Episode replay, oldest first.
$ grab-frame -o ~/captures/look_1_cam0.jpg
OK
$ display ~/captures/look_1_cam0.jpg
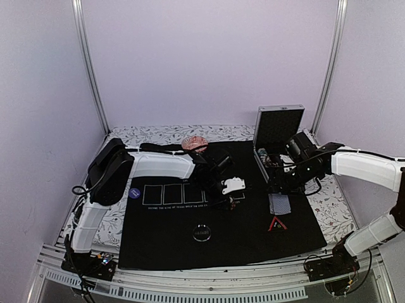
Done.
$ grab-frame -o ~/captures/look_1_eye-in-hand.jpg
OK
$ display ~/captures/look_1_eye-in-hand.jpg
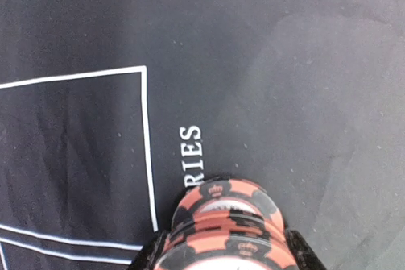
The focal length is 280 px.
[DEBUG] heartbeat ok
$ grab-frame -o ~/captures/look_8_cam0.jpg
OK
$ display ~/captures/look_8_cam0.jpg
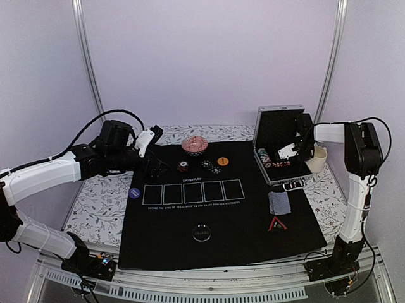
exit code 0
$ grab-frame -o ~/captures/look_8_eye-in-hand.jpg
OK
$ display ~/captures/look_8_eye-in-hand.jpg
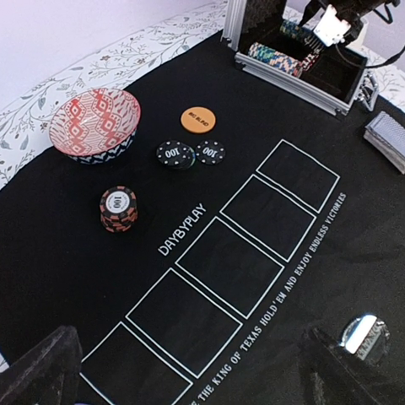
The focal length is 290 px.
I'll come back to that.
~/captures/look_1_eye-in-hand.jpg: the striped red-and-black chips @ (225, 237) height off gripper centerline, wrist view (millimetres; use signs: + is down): -37
